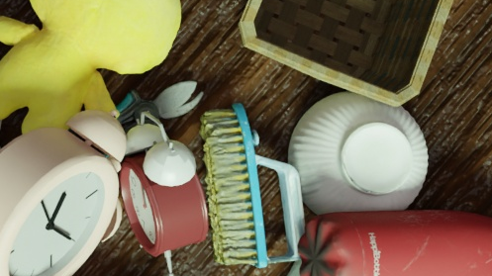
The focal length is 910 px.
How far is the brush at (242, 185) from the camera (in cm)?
75.5
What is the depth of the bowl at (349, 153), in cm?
75.7
